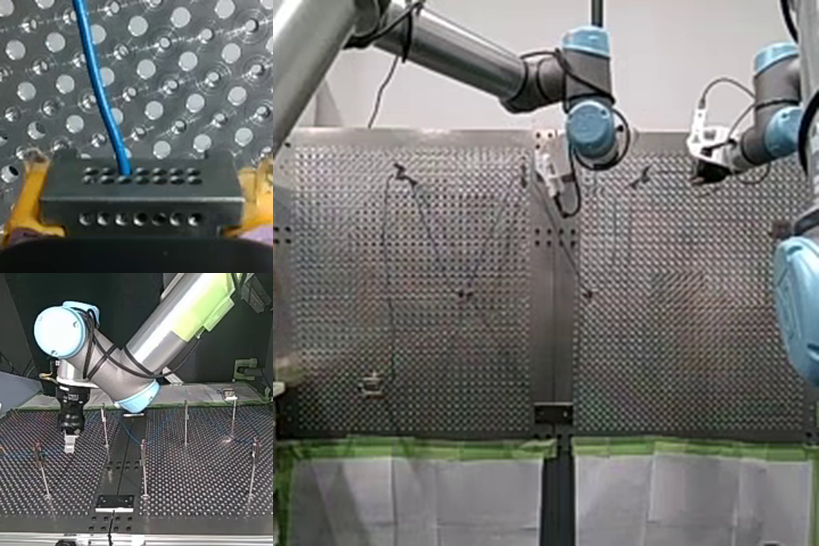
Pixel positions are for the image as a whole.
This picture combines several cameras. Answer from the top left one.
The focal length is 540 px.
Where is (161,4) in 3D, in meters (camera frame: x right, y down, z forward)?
(0.012, -0.060, 0.249)

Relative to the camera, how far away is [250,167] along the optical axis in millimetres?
264

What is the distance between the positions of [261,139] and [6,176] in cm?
13.1

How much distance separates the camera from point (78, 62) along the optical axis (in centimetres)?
26.1

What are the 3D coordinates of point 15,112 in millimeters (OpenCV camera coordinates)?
(-61, -12, 273)

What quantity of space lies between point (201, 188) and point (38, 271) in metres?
0.05

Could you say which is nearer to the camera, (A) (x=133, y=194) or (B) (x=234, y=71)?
(A) (x=133, y=194)

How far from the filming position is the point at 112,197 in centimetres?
11.5

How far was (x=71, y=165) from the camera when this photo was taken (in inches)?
5.03

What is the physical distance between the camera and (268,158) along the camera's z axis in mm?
262

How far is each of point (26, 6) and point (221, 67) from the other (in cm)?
9.6

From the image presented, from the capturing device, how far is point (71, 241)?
8.7 cm

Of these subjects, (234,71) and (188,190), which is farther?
(234,71)

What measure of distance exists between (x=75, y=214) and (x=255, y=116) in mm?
159

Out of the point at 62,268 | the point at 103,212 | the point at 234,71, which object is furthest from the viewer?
the point at 234,71

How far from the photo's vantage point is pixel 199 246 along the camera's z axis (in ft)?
0.28

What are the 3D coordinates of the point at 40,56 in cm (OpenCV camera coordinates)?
(-4.6, -3.8, 26.2)

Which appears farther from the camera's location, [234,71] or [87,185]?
[234,71]

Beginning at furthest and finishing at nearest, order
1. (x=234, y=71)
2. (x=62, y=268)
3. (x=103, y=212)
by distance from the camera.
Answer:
1. (x=234, y=71)
2. (x=103, y=212)
3. (x=62, y=268)

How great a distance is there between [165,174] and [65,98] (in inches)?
5.94

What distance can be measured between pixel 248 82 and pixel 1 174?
133 millimetres

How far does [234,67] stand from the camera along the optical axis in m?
0.25

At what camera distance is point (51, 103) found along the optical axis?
26.8cm
